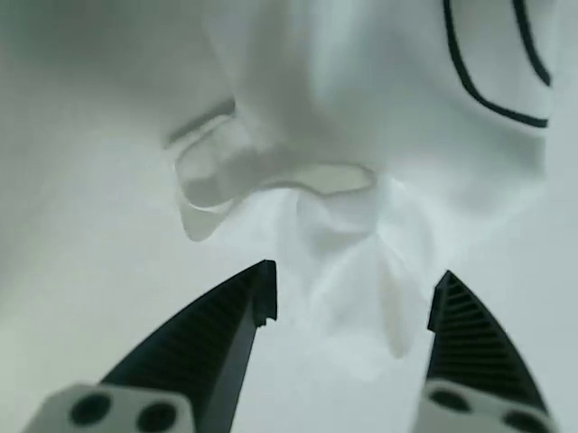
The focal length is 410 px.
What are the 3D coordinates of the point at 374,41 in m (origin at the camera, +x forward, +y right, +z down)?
(0.138, 0.026, -0.059)

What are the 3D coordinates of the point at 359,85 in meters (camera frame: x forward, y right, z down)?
(0.144, 0.022, -0.047)

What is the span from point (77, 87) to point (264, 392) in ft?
0.544

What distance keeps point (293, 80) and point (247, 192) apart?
0.047m

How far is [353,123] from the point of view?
0.151 meters

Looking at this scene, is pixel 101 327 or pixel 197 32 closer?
pixel 197 32

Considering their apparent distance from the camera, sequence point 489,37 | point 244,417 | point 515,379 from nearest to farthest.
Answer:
point 515,379, point 489,37, point 244,417

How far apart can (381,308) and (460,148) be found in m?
0.076

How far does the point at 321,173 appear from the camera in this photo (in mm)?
160

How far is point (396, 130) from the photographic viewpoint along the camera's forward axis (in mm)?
151

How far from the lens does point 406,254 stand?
0.172 metres

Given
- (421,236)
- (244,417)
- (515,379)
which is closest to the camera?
(515,379)

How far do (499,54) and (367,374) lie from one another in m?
0.153

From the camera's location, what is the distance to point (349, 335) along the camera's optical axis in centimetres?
19.0

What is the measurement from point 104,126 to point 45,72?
26 mm

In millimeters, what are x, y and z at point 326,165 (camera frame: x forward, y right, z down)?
(160, 11, -20)

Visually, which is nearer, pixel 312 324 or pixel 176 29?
pixel 176 29

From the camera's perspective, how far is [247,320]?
0.111m

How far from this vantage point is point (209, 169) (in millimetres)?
161

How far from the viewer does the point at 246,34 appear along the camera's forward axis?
140 mm

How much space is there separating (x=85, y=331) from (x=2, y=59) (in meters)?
0.124

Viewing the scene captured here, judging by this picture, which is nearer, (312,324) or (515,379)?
(515,379)

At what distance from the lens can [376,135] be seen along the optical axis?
0.153 metres
